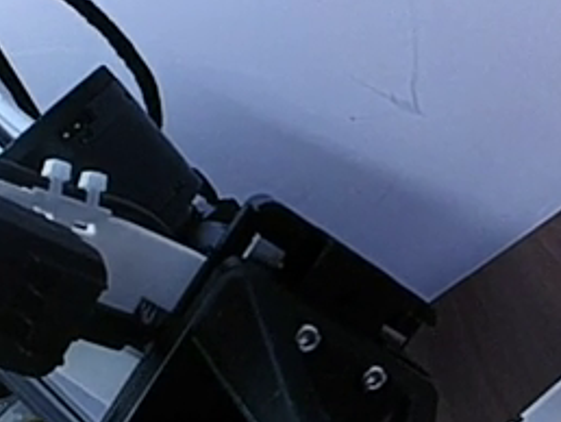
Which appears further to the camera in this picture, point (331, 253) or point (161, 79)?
point (161, 79)

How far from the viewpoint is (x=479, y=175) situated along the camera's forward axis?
0.709 metres

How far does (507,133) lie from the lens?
0.697 m

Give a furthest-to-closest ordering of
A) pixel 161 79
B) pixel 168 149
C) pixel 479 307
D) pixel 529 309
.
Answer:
pixel 161 79, pixel 479 307, pixel 529 309, pixel 168 149

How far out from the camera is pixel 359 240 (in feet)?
2.383

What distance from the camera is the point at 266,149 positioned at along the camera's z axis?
27.39 inches

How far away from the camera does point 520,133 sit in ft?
2.289

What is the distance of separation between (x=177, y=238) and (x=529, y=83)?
0.526m

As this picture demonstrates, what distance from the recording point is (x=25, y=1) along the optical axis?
643 millimetres

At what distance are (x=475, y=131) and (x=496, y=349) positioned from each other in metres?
0.230

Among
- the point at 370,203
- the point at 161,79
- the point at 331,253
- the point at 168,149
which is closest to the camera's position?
the point at 331,253

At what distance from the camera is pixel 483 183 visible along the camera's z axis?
2.331ft

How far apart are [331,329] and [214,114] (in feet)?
1.716

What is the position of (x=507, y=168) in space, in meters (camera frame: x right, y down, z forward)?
(0.224, -0.044, 0.707)

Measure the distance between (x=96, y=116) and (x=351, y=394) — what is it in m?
0.132

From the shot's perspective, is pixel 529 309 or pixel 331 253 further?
pixel 529 309

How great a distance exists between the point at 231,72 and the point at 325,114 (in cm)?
9.5

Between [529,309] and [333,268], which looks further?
[529,309]

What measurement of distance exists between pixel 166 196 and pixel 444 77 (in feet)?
1.585

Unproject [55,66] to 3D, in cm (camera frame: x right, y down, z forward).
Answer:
(-20.9, -13.8, 66.3)

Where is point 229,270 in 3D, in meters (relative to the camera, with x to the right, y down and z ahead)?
(-0.012, 0.014, 0.177)

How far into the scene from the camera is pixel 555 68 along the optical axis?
2.231 ft

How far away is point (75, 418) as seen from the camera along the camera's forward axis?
0.781 meters
